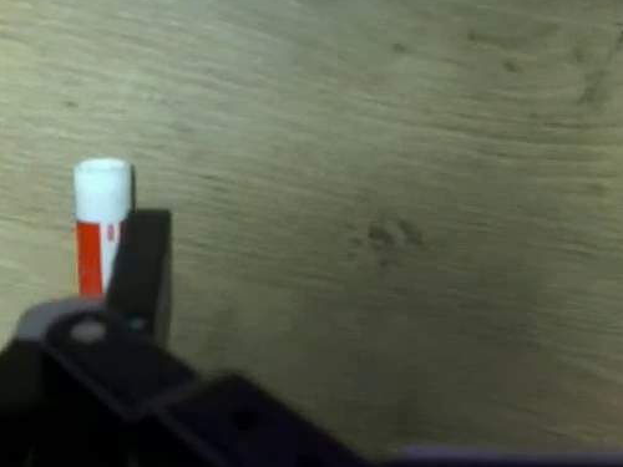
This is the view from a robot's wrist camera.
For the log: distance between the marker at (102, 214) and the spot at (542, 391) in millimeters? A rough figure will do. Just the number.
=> 161
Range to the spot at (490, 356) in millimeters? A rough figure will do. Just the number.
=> 320
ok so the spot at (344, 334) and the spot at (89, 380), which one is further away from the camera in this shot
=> spot at (344, 334)
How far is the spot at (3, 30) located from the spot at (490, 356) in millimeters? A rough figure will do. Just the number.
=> 194
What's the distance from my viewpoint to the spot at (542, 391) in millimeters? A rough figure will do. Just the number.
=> 325
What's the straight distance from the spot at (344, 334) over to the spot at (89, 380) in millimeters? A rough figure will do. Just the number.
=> 214
